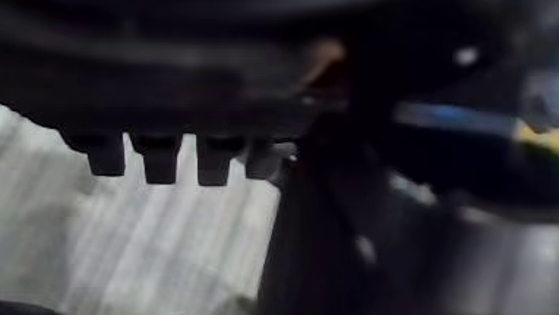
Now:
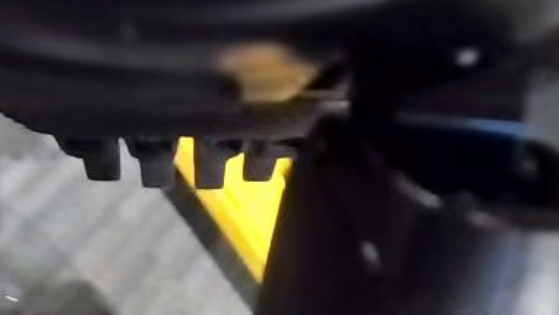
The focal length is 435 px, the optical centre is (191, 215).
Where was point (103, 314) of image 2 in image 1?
out of view
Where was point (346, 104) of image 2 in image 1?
on the gripper
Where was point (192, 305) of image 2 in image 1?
hidden
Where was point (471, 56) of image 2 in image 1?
on the gripper
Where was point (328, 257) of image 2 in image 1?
on the gripper
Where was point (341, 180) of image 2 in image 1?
on the gripper
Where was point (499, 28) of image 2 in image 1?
on the gripper
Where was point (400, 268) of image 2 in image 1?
on the gripper
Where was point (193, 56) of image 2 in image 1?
on the gripper
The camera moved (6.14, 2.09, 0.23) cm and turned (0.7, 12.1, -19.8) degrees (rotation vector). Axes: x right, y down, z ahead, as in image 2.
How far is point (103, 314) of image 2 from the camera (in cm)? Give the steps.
Same point in image 1: out of view, so can't triangulate
Depth by eye ≈ 76.1 cm
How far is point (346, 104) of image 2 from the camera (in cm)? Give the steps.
Same point in image 1: it moves with the camera, so can't triangulate
Depth by eye ≈ 5.9 cm
